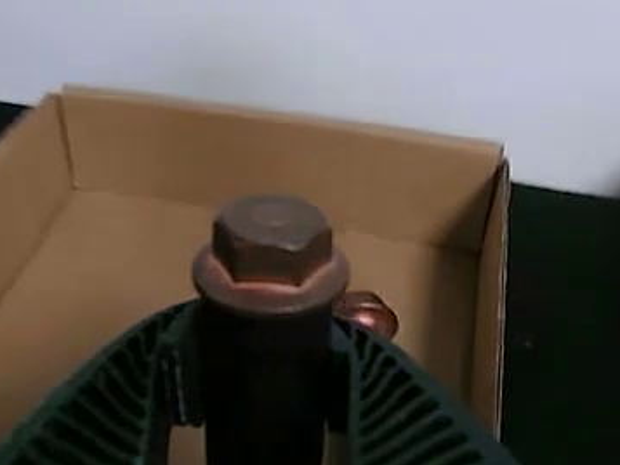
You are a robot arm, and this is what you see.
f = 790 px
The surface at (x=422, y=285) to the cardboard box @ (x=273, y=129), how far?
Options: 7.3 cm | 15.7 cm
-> 7.3 cm
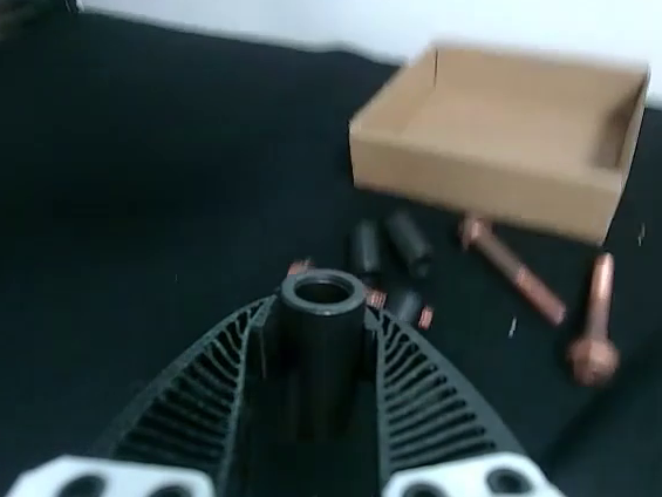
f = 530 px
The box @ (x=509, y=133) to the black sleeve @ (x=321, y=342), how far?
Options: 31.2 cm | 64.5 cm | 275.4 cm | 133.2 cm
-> 31.2 cm
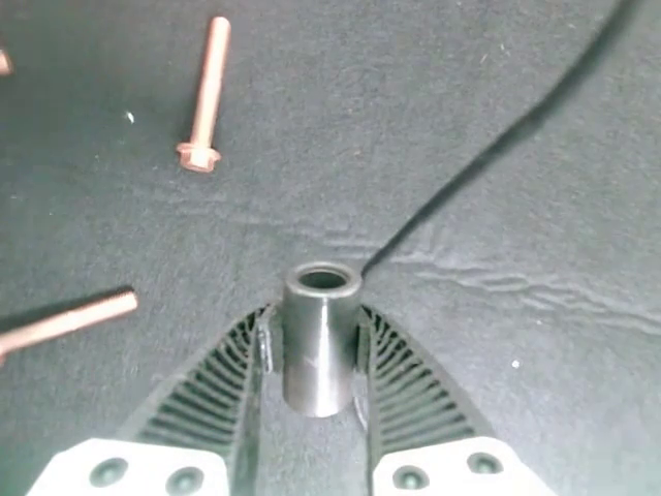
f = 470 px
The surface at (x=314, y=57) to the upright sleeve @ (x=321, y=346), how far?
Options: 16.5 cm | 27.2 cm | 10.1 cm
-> 16.5 cm
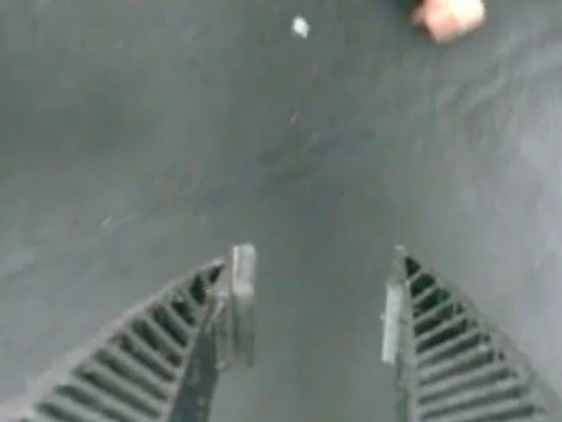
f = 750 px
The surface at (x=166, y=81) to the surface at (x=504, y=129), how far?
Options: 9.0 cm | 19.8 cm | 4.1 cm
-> 9.0 cm
